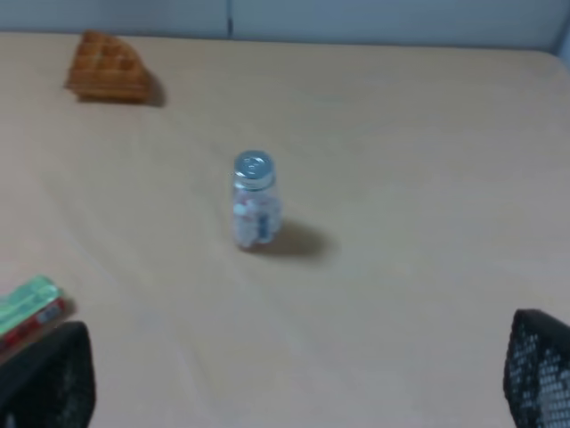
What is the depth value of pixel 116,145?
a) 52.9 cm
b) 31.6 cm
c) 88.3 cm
a
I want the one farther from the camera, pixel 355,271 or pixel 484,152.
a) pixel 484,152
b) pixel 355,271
a
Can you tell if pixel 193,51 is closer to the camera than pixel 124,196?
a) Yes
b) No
b
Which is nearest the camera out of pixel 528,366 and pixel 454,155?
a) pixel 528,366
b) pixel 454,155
a
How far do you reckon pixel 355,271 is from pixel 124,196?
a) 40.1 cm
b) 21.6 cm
b
